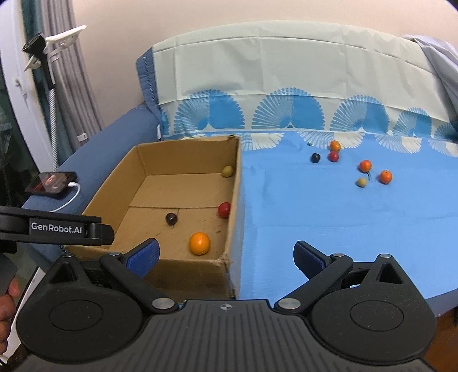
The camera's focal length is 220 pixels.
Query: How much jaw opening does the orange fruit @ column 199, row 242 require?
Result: 4 centimeters
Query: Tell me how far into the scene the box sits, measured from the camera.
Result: 57 centimeters
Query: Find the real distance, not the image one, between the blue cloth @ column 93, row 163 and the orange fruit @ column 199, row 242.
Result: 34 centimeters
